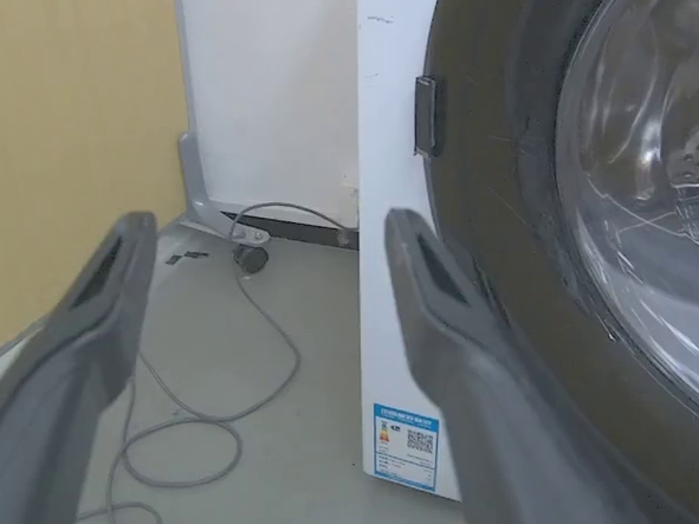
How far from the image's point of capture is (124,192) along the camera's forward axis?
1.065 metres

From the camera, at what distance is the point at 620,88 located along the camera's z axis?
450 millimetres

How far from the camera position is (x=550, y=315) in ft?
1.606

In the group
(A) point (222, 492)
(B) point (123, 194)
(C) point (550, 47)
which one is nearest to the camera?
(C) point (550, 47)

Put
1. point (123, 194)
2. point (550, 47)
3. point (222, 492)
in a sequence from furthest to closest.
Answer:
point (123, 194) → point (222, 492) → point (550, 47)

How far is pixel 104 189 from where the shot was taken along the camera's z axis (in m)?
1.013

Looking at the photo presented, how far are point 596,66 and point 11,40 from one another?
2.488 feet

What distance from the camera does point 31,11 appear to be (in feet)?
2.537

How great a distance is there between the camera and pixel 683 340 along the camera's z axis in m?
0.511

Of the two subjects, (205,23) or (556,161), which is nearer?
(556,161)

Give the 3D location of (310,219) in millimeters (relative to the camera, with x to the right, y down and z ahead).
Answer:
(-86, -94, 1275)

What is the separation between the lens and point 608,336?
48.6cm

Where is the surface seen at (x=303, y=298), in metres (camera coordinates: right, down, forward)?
(-0.089, 0.069, 1.121)

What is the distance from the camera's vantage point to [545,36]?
1.323 feet

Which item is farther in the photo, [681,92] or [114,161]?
[114,161]

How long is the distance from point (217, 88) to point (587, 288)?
92.2 cm

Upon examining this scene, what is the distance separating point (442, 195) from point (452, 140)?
0.155ft

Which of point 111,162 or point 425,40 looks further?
point 111,162

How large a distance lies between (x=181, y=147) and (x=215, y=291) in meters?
0.320

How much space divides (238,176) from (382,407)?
0.767 m

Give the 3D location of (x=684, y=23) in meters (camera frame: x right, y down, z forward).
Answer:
(0.238, -0.170, 0.414)

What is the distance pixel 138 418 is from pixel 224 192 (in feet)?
1.955

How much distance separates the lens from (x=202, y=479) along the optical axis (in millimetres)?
776
